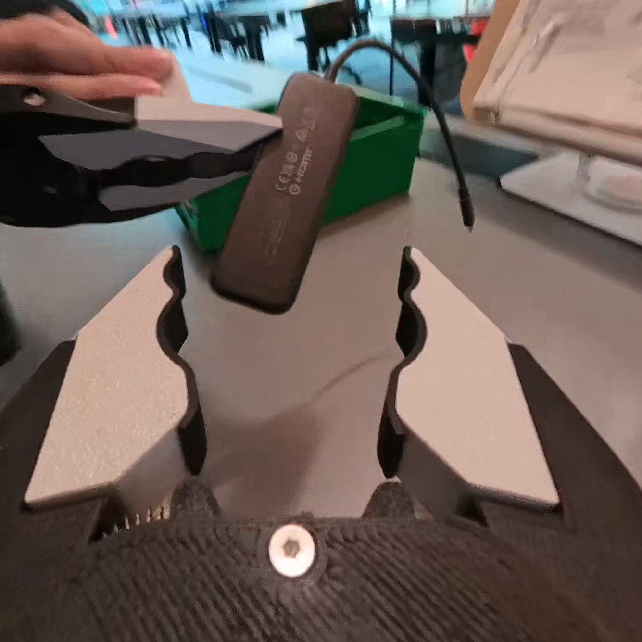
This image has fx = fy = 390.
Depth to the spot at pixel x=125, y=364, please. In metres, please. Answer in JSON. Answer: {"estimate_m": 0.080}
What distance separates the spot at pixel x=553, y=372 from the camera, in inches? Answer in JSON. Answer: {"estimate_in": 11.8}
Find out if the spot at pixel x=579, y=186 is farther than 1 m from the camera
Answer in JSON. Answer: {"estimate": false}
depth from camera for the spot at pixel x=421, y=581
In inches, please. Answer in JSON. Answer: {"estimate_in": 2.0}
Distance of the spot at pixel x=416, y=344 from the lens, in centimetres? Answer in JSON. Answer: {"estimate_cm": 9.8}
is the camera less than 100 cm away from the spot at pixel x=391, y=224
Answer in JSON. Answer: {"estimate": true}
